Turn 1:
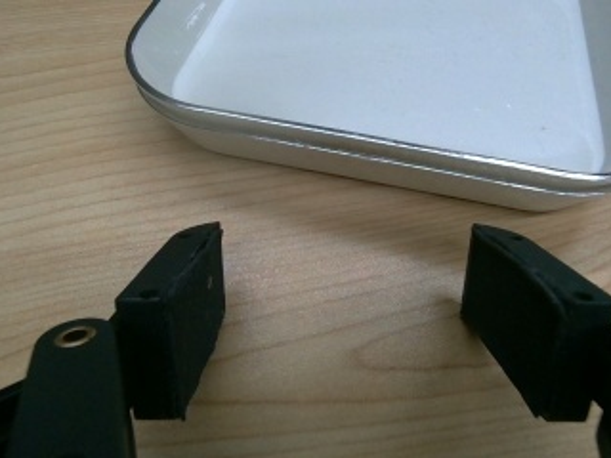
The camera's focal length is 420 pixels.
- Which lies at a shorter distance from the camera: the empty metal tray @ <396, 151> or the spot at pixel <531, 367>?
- The spot at pixel <531, 367>.
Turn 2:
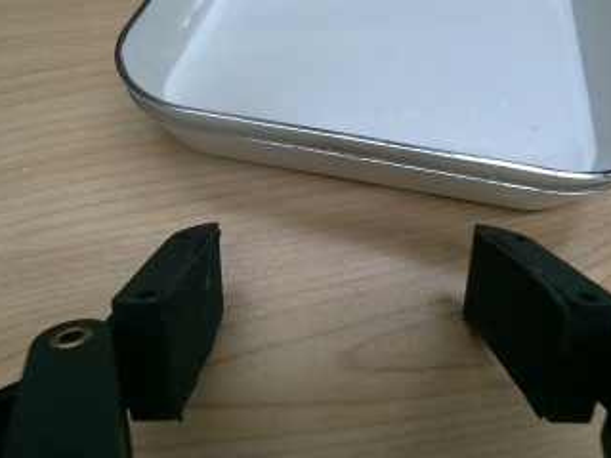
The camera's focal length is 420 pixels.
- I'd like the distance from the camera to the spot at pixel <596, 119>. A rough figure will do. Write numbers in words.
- Five inches.
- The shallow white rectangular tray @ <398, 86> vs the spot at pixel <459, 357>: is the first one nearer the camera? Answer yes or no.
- No.
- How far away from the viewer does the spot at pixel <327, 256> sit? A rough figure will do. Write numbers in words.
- Five inches.
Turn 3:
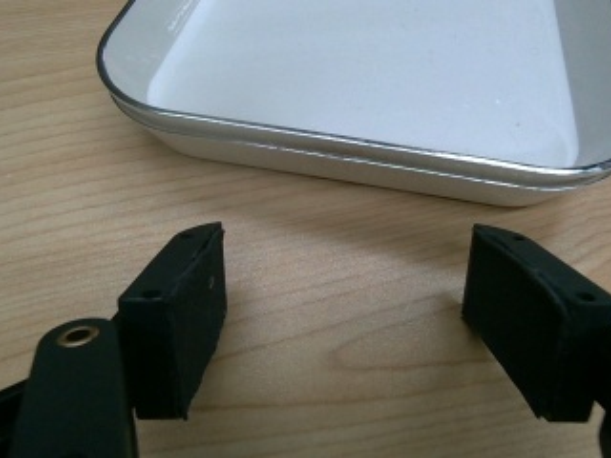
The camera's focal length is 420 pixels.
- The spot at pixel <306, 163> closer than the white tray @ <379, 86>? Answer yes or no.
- Yes.
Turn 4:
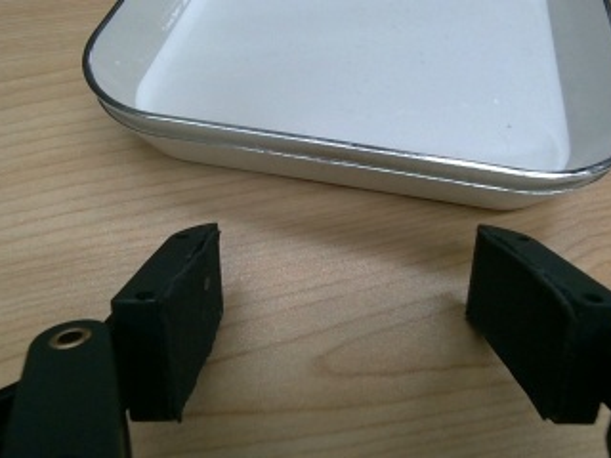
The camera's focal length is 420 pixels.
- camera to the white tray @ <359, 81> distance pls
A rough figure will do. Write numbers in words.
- Six inches.
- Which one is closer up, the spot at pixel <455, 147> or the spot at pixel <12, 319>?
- The spot at pixel <12, 319>.
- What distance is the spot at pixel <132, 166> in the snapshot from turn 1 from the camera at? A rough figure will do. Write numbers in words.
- Five inches.
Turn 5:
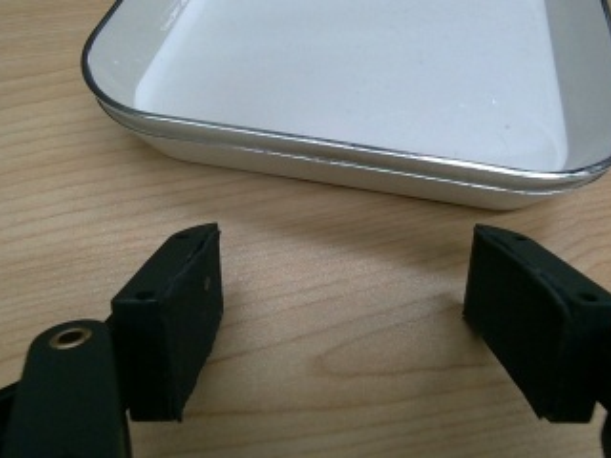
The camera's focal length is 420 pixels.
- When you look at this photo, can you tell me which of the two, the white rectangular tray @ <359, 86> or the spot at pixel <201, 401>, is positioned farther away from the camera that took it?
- The white rectangular tray @ <359, 86>.
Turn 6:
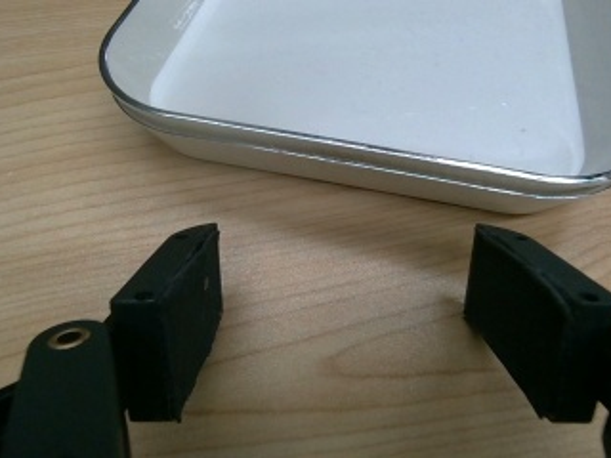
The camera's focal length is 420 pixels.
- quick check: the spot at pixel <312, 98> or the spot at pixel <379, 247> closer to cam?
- The spot at pixel <379, 247>.
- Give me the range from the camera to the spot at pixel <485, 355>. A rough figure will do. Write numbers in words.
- Four inches.
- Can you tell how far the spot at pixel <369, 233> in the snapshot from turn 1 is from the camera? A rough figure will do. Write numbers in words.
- Five inches.
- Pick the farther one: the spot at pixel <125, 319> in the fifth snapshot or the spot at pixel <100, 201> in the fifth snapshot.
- The spot at pixel <100, 201> in the fifth snapshot.
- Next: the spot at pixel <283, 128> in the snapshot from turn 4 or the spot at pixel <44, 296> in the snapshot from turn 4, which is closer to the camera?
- The spot at pixel <44, 296> in the snapshot from turn 4.
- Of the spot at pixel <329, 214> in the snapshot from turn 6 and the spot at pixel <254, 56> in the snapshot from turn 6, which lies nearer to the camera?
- The spot at pixel <329, 214> in the snapshot from turn 6.
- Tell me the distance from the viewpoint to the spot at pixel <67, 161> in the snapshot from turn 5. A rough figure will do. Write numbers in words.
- Five inches.
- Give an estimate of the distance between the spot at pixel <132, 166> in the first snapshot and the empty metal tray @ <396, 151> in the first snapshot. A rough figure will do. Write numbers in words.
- Three inches.
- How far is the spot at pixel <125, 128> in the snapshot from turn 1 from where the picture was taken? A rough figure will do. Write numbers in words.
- Five inches.
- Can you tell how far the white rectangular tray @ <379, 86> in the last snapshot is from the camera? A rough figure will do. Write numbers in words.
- Six inches.
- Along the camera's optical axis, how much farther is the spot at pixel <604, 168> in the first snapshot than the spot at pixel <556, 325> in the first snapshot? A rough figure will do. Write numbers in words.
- Two inches.
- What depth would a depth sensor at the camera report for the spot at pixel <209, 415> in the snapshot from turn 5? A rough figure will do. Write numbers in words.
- Four inches.
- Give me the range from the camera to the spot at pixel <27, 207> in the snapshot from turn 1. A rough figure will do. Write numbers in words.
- Five inches.
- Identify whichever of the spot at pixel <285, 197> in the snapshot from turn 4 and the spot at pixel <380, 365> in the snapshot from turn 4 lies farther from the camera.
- The spot at pixel <285, 197> in the snapshot from turn 4.
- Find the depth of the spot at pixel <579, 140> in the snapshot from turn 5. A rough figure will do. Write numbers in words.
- Five inches.
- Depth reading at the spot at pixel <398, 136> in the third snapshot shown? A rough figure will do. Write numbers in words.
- Five inches.
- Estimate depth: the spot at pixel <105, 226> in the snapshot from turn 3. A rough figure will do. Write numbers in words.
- Five inches.
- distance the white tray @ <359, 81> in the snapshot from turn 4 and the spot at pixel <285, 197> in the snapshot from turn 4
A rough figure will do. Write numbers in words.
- Two inches.
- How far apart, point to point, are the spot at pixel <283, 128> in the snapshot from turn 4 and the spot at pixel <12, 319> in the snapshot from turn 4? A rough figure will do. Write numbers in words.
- Four inches.
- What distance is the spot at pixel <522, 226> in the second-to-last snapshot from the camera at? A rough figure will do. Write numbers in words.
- Five inches.
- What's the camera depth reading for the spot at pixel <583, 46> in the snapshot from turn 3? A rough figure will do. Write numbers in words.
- Six inches.
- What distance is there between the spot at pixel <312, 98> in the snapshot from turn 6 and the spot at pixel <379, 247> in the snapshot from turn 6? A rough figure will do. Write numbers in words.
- Two inches.
